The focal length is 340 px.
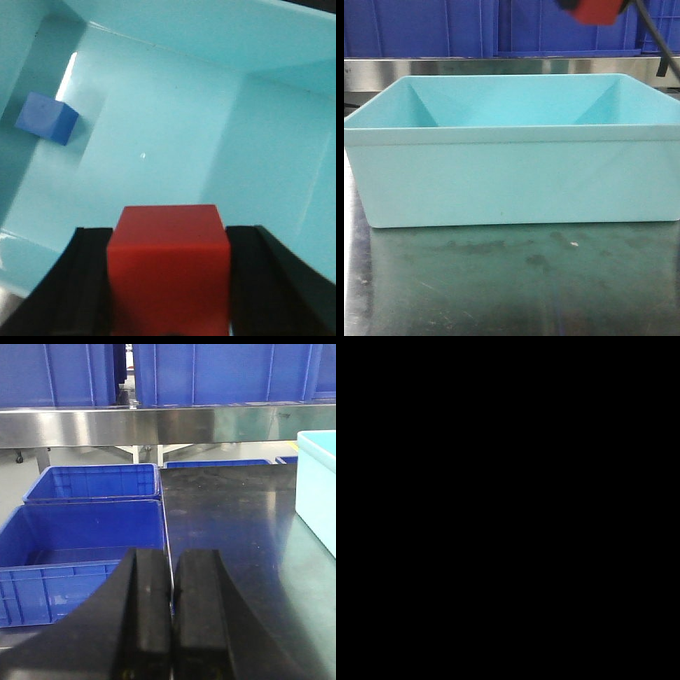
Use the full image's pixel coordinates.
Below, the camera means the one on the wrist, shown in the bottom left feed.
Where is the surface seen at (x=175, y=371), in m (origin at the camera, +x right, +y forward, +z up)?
(0.013, 0.588, 0.242)

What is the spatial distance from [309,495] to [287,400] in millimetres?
300

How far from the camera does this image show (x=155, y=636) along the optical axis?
0.08 m

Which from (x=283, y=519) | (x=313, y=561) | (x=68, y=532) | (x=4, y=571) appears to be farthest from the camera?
(x=68, y=532)

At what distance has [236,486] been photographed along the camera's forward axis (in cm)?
52.5

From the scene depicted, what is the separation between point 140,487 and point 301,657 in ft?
3.61

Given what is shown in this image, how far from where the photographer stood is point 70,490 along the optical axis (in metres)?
1.31

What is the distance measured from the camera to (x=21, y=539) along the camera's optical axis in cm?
93.6

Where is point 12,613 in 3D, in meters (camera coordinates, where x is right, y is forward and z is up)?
(-0.330, 0.746, -0.215)

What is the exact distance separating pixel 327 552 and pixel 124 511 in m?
0.69

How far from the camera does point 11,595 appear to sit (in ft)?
2.41

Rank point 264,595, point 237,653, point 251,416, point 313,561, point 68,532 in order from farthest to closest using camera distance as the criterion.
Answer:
point 68,532, point 251,416, point 313,561, point 264,595, point 237,653

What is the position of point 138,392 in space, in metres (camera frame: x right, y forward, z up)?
(-0.054, 0.620, 0.217)

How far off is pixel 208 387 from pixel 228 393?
38 millimetres

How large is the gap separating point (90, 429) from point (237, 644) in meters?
0.54

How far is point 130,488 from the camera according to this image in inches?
52.18

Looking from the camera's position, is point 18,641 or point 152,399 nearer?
point 152,399

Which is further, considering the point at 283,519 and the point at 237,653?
the point at 283,519

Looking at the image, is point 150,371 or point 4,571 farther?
point 4,571

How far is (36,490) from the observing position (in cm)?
111.4

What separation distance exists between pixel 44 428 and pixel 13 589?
0.37m

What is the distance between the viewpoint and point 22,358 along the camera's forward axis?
0.54m

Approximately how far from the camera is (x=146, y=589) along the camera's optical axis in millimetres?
96
